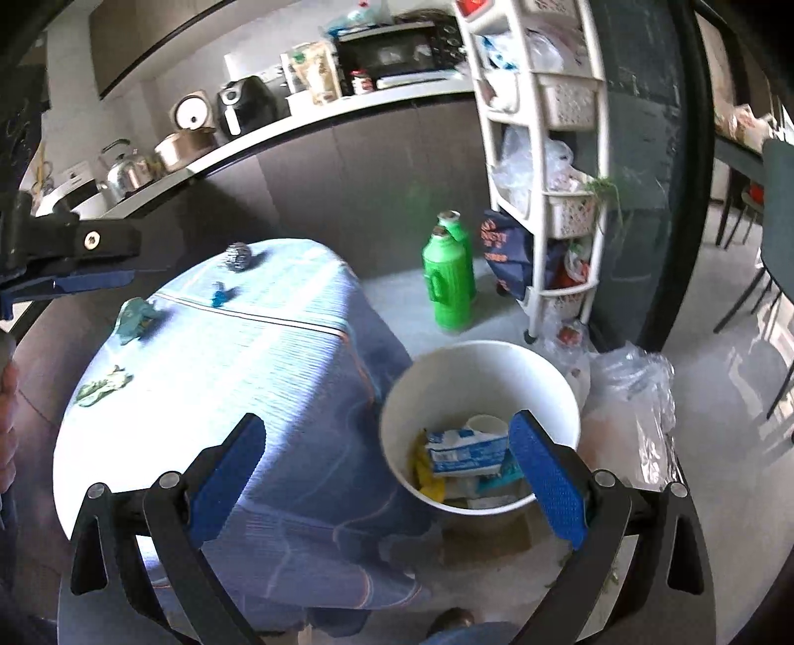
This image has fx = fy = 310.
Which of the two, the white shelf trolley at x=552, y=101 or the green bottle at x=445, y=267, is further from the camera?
green bottle

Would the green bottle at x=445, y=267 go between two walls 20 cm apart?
yes

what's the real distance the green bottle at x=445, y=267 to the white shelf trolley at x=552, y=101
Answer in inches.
22.0

